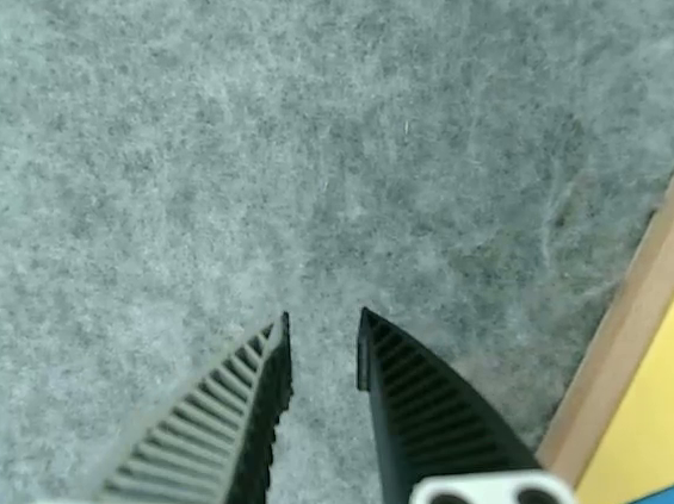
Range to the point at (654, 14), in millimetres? 127
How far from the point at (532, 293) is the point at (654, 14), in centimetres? 7.1
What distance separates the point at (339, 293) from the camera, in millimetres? 134
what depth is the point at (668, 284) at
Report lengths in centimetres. 13.2
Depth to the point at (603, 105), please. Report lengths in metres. 0.130
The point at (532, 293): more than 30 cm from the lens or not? No
